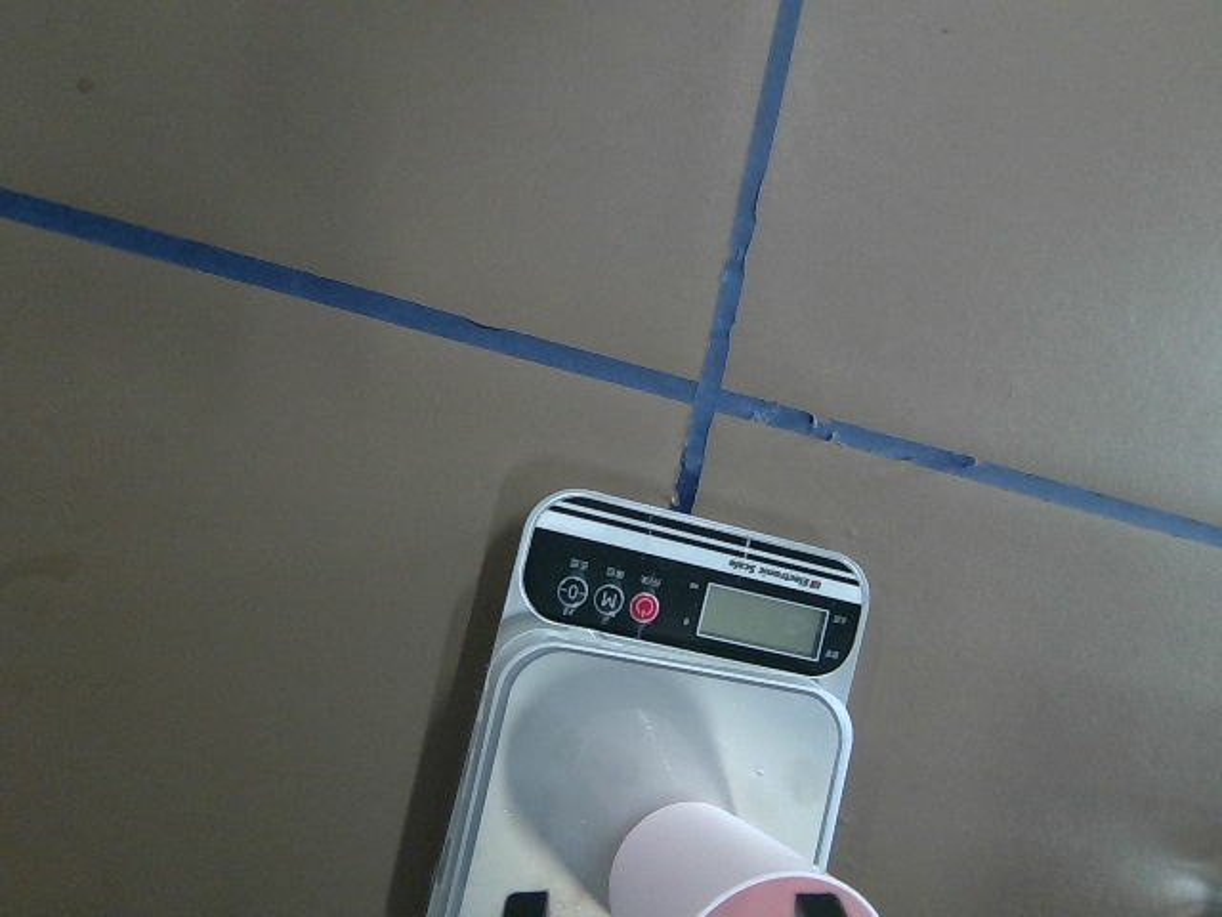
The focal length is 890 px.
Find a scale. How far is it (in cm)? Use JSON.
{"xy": [676, 650], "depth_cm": 34.8}
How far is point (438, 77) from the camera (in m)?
0.34
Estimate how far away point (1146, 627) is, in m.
0.43
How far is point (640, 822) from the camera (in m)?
0.33
